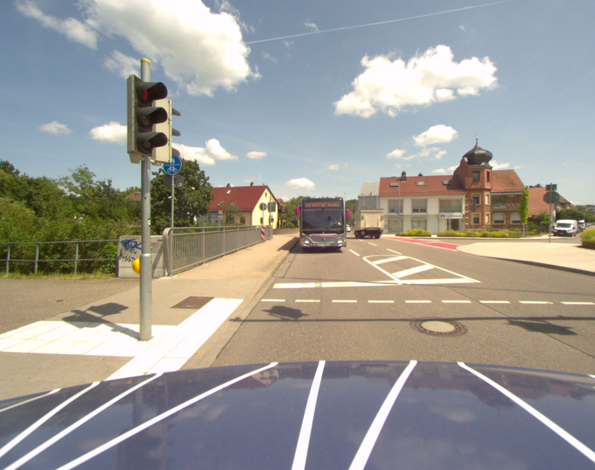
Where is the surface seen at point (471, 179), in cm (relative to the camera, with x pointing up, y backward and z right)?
(780, -3600, 2505)

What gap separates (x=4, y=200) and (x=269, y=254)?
52.7ft

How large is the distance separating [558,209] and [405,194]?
42.4m

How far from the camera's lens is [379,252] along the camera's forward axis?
15057 millimetres

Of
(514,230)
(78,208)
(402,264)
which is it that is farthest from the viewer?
(78,208)

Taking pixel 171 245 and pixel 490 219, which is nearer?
pixel 171 245

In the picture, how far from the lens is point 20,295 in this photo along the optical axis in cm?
687

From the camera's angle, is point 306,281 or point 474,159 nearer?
point 306,281

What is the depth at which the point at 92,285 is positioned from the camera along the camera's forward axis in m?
7.88

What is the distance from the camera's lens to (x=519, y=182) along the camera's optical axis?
3775 cm

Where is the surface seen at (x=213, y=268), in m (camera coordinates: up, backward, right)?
(-1.16, -9.74, -2.83)

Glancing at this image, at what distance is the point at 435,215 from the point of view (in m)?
38.4

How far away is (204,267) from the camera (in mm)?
10115

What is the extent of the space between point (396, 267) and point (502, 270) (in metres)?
3.45

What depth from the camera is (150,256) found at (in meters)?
7.62

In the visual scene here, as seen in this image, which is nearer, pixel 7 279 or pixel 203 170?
pixel 7 279

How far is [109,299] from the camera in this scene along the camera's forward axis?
19.8 feet

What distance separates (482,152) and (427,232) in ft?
51.3

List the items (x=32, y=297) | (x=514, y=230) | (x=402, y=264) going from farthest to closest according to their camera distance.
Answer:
(x=514, y=230), (x=402, y=264), (x=32, y=297)

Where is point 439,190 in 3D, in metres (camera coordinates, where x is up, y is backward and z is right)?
(6.49, -37.79, 21.09)

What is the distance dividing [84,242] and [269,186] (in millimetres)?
43763

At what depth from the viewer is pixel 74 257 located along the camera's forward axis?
844 cm

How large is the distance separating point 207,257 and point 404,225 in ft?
117
